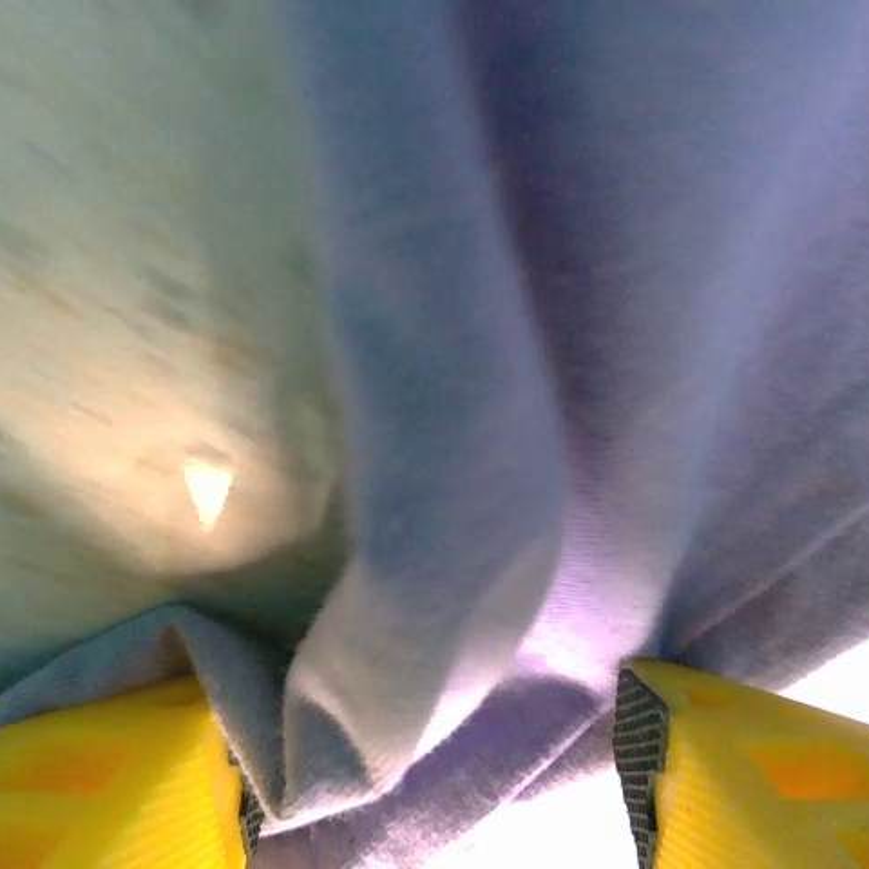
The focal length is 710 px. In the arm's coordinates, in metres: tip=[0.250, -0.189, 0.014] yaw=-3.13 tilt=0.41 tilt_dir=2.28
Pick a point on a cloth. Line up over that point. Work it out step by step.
Cloth: pixel (667, 261)
Spot straight below the gripper: (440, 692)
Error right in the picture ~ 0.021 m
Error up in the picture ~ 0.059 m
Picture right, in the arm's axes = (cos(yaw), sin(yaw)) = (cos(-3.13), sin(-3.13)) = (-1.000, -0.012)
Picture up, in the arm's axes = (-sin(yaw), cos(yaw)) = (0.012, -1.000)
Move = error right * picture right + error up * picture up = 0.021 * (-1.000, -0.012) + 0.059 * (0.012, -1.000) = (-0.020, -0.059) m
New position = tip + move = (0.250, -0.189) + (-0.020, -0.059) = (0.230, -0.248) m
Length of the move = sqrt((-0.020)**2 + (-0.059)**2) = 0.062 m
Lined up already (within 0.02 m)? 0.062 >= 0.02, so no
